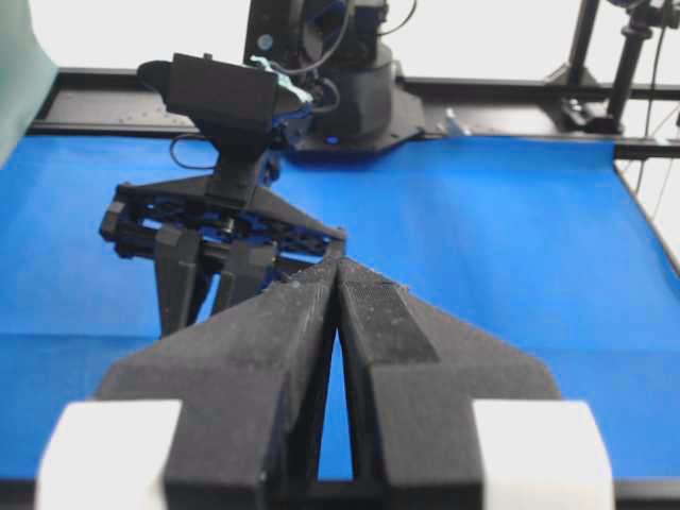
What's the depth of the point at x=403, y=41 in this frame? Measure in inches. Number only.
40.1
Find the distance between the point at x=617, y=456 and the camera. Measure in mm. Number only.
429
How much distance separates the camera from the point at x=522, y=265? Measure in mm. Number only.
579
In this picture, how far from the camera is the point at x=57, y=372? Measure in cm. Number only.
45.6
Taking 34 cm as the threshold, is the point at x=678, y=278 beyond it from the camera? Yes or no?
Yes
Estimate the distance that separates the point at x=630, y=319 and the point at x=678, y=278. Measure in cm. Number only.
7.8
